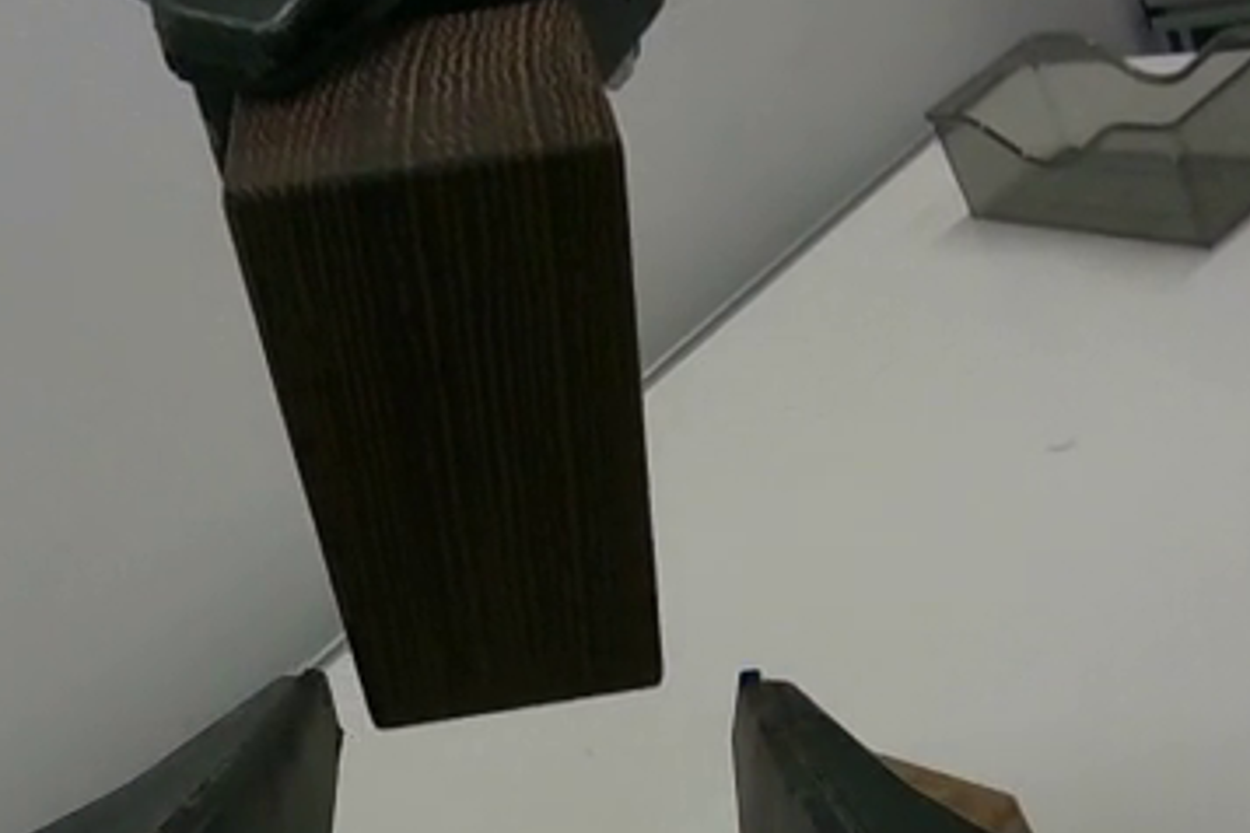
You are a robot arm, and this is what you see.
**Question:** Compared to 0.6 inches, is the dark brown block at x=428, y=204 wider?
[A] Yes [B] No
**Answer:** A

